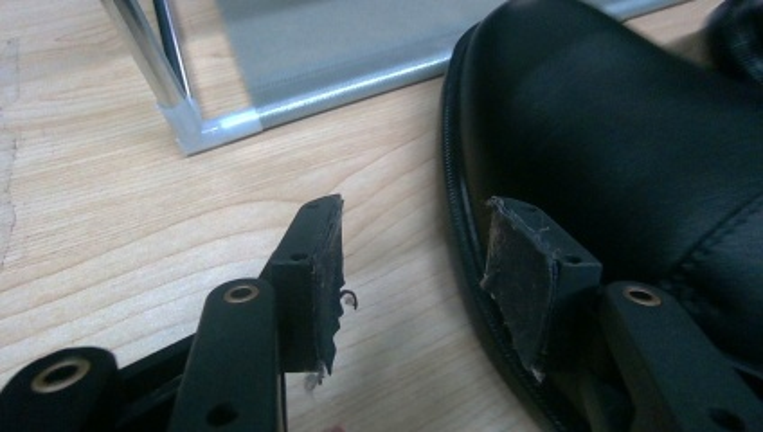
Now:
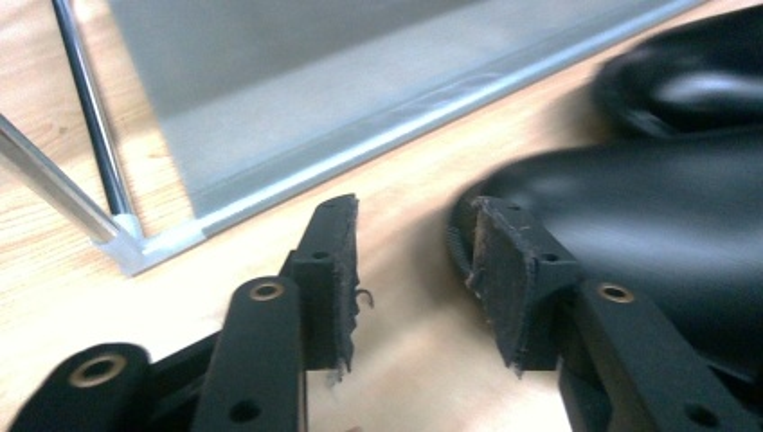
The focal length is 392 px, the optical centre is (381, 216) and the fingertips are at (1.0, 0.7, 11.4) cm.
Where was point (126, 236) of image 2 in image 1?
[189, 109]
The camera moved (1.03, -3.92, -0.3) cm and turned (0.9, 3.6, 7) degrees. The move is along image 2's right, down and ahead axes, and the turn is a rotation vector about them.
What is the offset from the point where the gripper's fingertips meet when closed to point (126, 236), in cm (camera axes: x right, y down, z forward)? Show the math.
Same point in image 1: (189, 109)
Lens distortion: small
With the camera's turn undone = (189, 109) rotated by (-0.9, -3.6, -7) degrees = (147, 138)
Disparity in y = 138 - 236 = -98 px
Pixels from centre = 138 - 216 = -78 px
Depth = (focal length * move down - pixels from centre * move ahead) / disparity = (392 * (-3.92) - (-78) * (-0.3)) / (-98) = (-1536.64 - 23.4) / (-98) = -1560.04 / (-98) = 15.9 cm
Right of the camera = (x - centre x) * depth / focal length = (126 - 381) * 15.9 / 392 = -10.3 cm
Down from the camera = (y - centre y) * depth / focal length = (236 - 216) * 15.9 / 392 = 0.8 cm
Offset = (right, down, depth) - fingertips = (-10.3, 0.8, 15.9) - (1.0, 0.7, 11.4) = (-11.3, 0.1, 4.5) cm
If I closed now, would that point be between the fingertips? no
